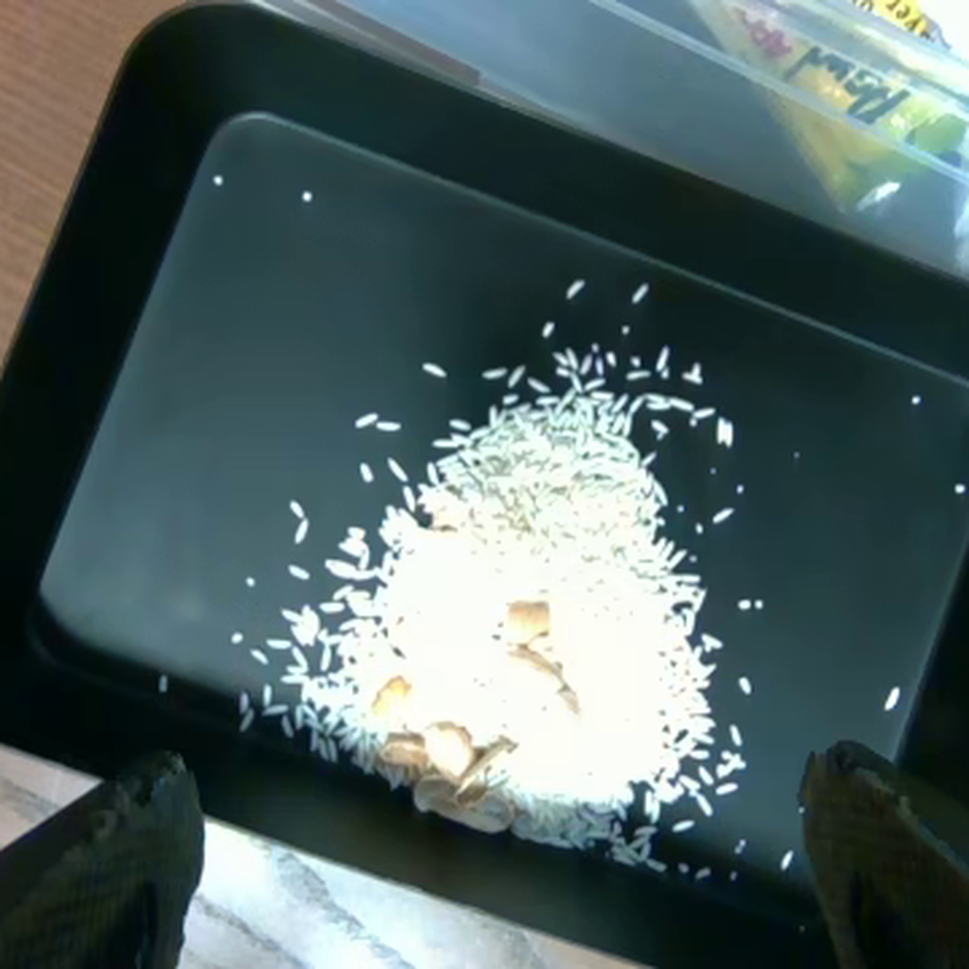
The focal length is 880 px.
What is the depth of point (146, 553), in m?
0.243
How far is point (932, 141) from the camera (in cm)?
17.9
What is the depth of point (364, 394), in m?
0.247
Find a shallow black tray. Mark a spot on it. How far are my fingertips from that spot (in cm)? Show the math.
Where the fingertips would meet: pixel (485, 795), depth: about 9.5 cm
Shallow black tray: pixel (246, 310), depth: about 24.6 cm
Forward = object depth - fingertip depth = 24.6 - 9.5 = 15.1 cm
Right of the fingertips: about -6.9 cm
Down from the fingertips: about -8.3 cm
Distance = sqrt(forward^2 + right^2 + down^2) = sqrt(15.1^2 + (-6.9)^2 + (-8.3)^2) = 18.6 cm
